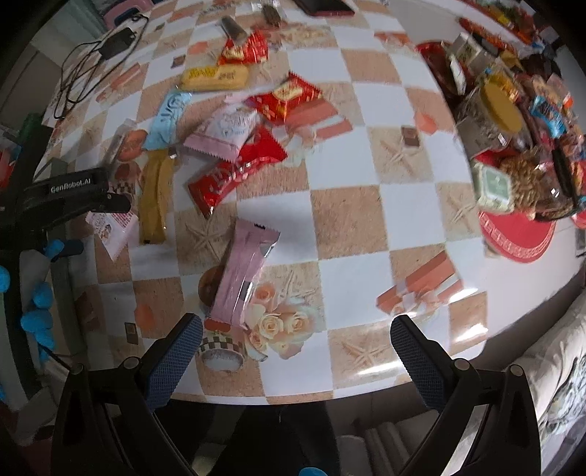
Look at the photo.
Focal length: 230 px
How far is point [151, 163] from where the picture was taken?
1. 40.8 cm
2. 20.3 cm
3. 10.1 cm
2.
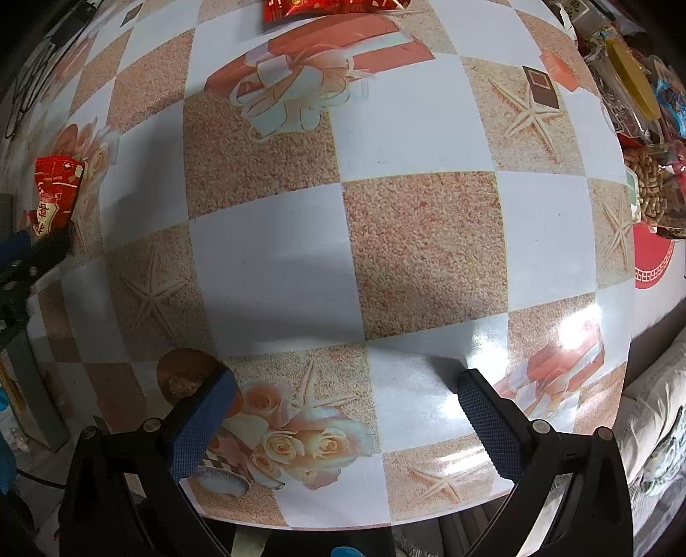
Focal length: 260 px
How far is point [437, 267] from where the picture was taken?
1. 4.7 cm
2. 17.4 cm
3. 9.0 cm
2.
